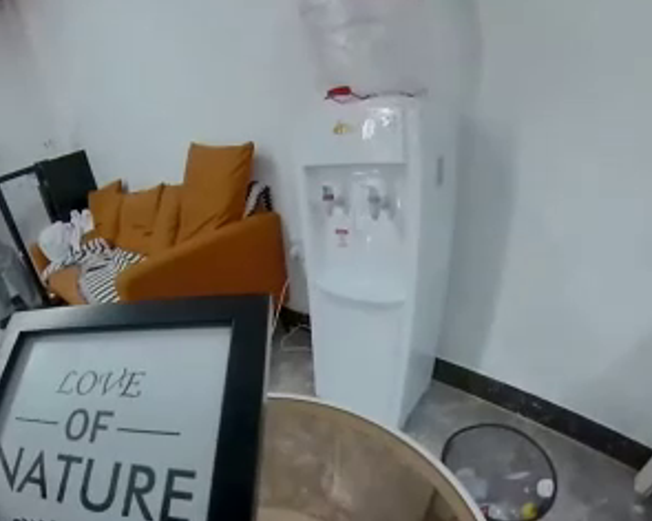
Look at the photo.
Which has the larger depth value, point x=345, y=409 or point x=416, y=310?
Point x=416, y=310
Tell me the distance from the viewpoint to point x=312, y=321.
About 38.3 inches
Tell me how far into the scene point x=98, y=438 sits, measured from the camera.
About 3.8 inches
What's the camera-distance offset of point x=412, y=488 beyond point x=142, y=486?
About 12.6 inches
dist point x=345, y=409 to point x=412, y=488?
About 5.9 inches
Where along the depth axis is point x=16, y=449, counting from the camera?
About 3.4 inches
